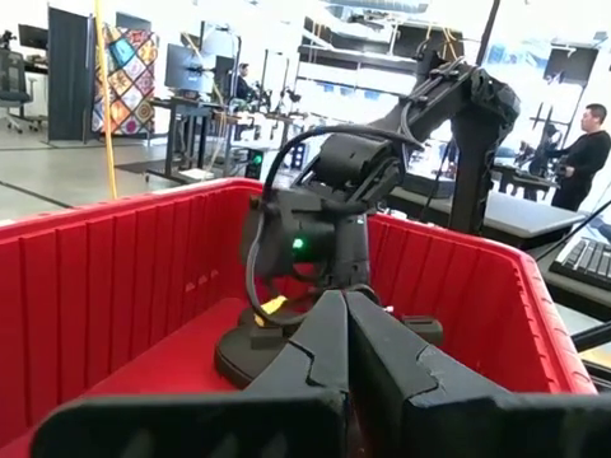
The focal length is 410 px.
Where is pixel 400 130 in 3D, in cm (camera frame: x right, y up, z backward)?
(9.6, 10.0, -41.7)

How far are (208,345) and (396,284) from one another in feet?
0.89

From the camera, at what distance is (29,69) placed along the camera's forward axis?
499.7 centimetres

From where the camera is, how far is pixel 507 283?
1.577 feet

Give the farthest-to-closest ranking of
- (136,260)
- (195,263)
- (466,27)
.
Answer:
(466,27), (195,263), (136,260)

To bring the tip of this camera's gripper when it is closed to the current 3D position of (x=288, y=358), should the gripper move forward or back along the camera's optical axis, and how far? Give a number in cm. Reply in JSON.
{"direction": "back", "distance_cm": 4.1}

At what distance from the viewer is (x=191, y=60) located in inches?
146.81

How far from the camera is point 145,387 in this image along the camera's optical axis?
431 millimetres

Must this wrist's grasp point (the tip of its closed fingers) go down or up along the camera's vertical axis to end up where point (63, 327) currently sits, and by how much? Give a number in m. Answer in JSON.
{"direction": "down", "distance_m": 0.066}

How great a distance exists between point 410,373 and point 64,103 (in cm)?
574.1

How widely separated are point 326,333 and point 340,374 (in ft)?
0.05

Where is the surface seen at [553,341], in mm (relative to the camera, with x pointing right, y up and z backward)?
(186, -84, -305)

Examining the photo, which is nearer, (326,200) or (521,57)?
(326,200)

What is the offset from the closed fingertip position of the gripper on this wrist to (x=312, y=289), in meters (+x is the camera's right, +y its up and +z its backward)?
(-0.004, -0.038, -0.284)

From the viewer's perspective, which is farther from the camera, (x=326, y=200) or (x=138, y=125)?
(x=138, y=125)

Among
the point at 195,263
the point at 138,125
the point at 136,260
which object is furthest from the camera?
the point at 138,125

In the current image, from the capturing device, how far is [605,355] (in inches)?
27.96

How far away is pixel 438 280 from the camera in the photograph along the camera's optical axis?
0.57 metres

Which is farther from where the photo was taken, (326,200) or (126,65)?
(126,65)

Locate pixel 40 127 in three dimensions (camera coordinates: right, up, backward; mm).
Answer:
(-3411, 1300, -5267)

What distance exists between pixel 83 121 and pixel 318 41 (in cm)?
305.7

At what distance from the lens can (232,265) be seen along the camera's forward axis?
0.63 m

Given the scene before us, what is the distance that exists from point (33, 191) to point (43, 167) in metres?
0.79

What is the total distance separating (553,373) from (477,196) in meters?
0.34

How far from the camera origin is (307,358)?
6.8 cm

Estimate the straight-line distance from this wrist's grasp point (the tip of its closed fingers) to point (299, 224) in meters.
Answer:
0.24

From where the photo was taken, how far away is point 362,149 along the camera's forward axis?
384 millimetres
